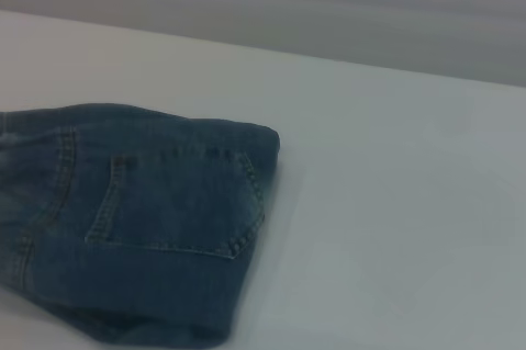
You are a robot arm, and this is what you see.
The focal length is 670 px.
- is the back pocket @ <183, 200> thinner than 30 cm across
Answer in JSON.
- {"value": true}
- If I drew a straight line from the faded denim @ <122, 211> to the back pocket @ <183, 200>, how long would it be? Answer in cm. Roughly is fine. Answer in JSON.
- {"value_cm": 5}
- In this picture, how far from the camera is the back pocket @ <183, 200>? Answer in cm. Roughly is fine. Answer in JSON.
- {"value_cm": 53}
